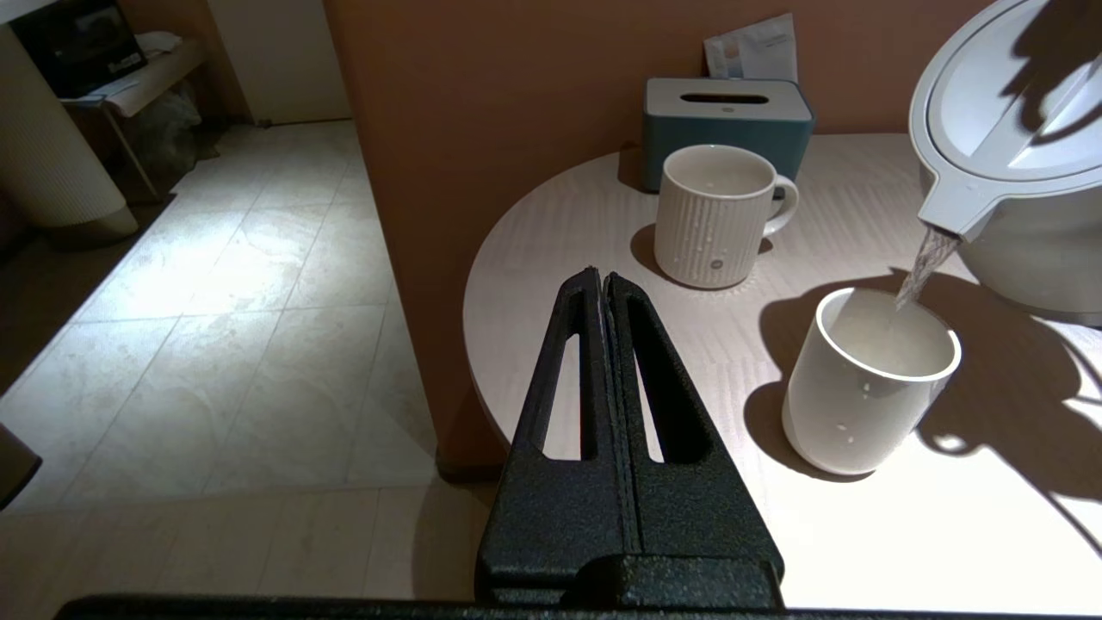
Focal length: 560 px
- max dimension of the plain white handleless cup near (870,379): 0.112 meters
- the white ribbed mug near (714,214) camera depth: 0.438 meters
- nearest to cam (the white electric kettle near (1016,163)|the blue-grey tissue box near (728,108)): the white electric kettle
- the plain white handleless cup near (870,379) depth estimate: 0.286 meters
